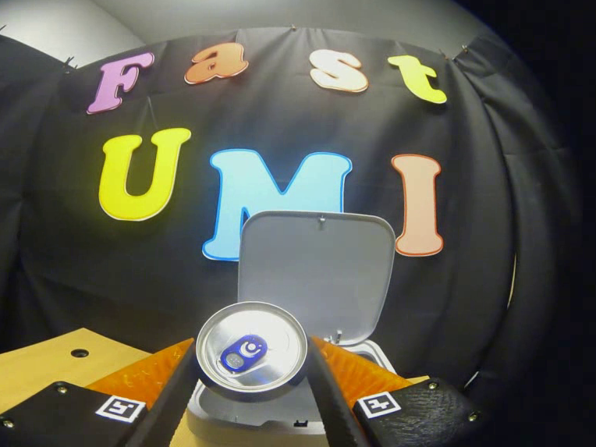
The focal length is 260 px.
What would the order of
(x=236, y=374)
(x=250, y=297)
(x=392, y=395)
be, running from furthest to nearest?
(x=250, y=297) > (x=236, y=374) > (x=392, y=395)

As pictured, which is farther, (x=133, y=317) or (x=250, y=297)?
(x=133, y=317)

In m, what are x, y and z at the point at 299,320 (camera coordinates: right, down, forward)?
(0.007, 0.139, 0.295)

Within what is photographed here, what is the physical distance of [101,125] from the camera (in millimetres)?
527

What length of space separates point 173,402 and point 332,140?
2.041ft

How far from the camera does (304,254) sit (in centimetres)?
28.5

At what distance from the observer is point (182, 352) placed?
11.1cm

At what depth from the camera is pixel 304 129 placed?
583 mm

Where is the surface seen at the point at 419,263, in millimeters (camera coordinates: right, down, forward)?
(315, 108, 576)

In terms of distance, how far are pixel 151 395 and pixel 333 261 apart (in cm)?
24.6

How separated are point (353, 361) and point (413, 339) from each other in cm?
60.3

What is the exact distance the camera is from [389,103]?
60.6cm

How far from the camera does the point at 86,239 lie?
50.8 cm

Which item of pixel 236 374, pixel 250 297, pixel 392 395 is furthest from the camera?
pixel 250 297

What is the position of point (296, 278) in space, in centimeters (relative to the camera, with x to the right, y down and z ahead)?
(0.0, 7.4, 28.9)

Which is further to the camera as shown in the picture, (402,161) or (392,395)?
(402,161)

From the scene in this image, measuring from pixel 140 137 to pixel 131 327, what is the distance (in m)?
0.609

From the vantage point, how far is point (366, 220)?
282mm

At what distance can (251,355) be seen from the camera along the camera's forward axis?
0.113m

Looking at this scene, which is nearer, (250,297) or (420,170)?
(250,297)

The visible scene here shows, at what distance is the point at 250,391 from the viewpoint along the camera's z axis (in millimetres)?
97

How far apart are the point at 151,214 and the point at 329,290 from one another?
0.479 m

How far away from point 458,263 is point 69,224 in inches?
44.46
